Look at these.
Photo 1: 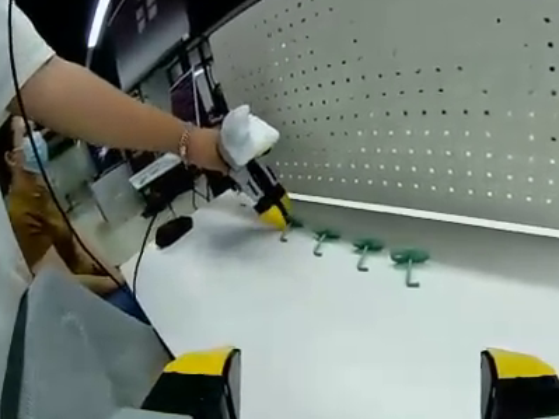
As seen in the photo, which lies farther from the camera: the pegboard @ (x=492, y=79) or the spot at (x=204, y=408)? pegboard @ (x=492, y=79)
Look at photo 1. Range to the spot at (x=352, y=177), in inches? 17.8
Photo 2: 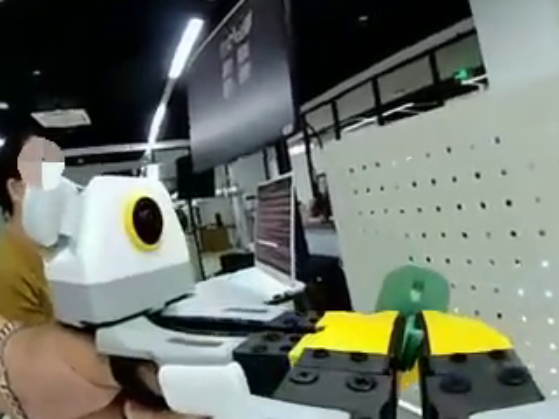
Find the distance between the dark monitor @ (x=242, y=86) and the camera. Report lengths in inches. 30.4
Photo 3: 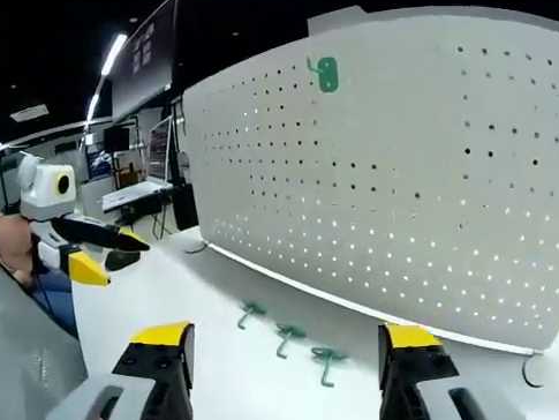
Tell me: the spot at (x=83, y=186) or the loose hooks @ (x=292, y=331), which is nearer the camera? loose hooks @ (x=292, y=331)
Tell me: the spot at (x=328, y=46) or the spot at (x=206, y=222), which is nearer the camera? spot at (x=328, y=46)
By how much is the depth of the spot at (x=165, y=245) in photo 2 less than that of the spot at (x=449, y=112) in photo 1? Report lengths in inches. 4.1
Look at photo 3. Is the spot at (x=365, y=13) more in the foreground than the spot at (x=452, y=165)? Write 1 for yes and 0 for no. 0
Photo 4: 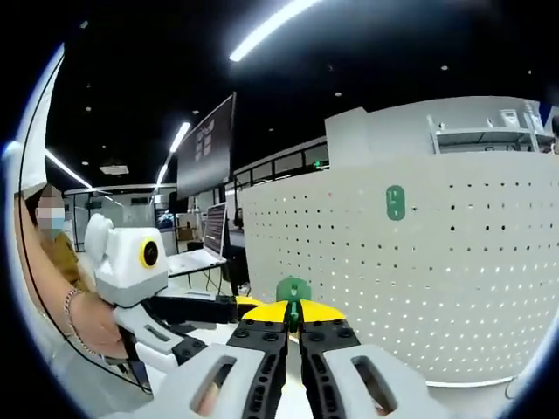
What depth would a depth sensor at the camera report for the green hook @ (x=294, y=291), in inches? 4.9
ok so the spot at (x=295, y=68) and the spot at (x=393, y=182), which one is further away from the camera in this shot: spot at (x=295, y=68)
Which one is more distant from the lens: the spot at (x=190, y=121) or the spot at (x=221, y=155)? spot at (x=190, y=121)
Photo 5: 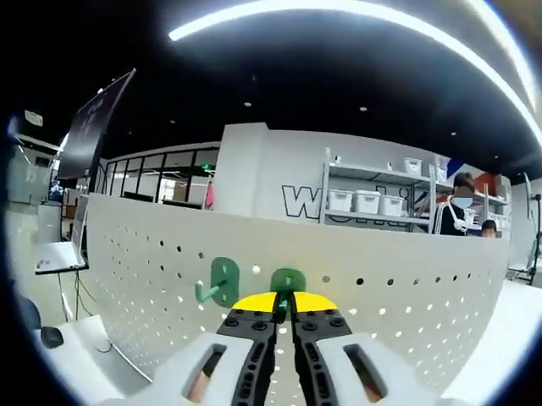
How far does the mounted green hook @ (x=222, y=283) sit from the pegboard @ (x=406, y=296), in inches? 5.9
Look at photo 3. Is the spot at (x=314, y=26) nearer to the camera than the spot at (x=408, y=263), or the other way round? spot at (x=408, y=263)
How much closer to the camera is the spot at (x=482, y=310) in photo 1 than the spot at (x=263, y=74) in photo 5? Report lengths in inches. 58.0
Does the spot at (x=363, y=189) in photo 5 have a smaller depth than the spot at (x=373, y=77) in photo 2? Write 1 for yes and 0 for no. 1
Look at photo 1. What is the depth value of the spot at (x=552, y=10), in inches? 5.4
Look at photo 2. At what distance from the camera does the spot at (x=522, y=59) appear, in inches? 81.1
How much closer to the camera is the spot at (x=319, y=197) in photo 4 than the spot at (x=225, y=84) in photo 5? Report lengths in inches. 61.6
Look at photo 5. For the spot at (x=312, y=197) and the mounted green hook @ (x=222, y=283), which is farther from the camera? spot at (x=312, y=197)
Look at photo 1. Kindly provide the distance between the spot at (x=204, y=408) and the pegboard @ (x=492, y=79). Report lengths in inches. 13.6
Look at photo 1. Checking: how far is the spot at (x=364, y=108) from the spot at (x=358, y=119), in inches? 0.9
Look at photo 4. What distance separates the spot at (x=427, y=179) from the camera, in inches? 7.0
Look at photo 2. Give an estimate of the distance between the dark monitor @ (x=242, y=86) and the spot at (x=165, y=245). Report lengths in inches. 25.8
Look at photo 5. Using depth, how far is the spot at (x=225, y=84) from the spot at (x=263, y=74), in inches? 21.7
